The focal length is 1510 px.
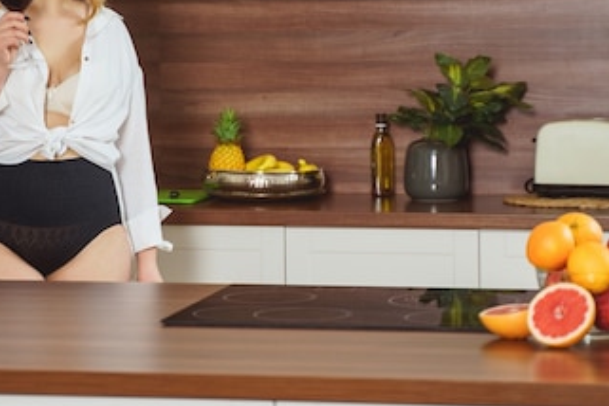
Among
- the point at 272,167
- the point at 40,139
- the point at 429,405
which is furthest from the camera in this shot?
the point at 272,167

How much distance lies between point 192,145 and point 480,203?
3.24 ft

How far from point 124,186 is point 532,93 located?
1454mm

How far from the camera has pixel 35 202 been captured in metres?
3.45

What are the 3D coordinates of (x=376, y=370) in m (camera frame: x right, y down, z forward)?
(0.09, 0.22, 1.96)

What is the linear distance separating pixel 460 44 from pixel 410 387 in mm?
2759

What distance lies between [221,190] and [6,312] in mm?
1855

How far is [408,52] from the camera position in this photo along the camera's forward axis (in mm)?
4579

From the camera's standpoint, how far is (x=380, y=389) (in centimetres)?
191

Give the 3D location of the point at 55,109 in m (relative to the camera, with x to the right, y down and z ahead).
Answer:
(-0.58, -0.22, 3.51)

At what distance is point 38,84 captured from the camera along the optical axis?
3462 millimetres

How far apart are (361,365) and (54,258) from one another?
159 cm

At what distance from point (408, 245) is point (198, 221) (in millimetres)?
564

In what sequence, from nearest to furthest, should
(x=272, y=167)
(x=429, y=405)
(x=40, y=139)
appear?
(x=429, y=405)
(x=40, y=139)
(x=272, y=167)

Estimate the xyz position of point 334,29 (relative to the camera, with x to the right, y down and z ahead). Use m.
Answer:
(0.09, -0.53, 4.61)

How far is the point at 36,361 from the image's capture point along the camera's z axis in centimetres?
204

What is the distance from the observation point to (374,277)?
3973mm

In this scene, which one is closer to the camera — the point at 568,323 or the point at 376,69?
the point at 568,323

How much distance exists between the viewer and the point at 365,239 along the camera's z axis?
156 inches

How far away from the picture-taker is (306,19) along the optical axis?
4621 mm

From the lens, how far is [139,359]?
6.71ft

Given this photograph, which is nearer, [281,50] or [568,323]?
[568,323]

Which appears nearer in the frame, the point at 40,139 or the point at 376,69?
the point at 40,139
